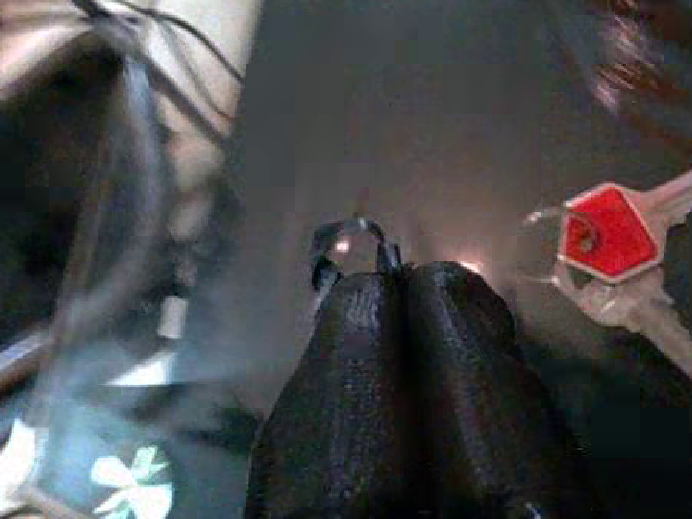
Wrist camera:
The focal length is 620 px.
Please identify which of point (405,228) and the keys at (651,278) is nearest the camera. Should be the keys at (651,278).
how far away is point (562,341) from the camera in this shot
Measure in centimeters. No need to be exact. I'd estimate 15 cm.
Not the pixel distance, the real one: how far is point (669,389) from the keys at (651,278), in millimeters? It's about 24 mm.
